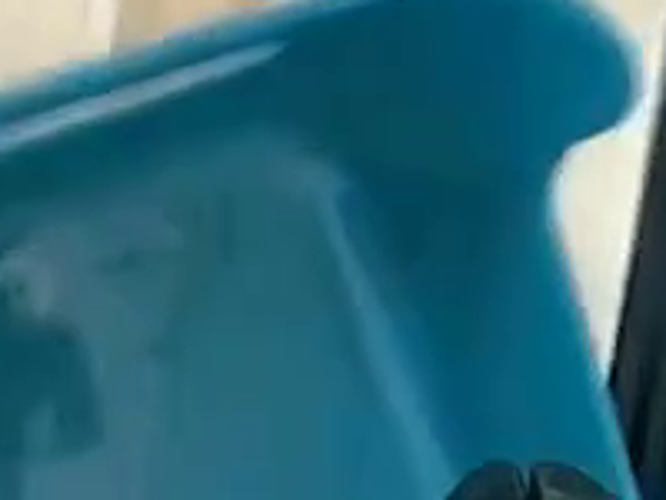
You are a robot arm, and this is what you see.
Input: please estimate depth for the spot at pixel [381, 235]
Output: 22.2 cm
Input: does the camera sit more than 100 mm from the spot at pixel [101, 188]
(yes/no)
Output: Yes
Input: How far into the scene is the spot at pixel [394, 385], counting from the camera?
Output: 22.7 cm
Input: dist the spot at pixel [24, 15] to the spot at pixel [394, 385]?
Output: 10.0 cm
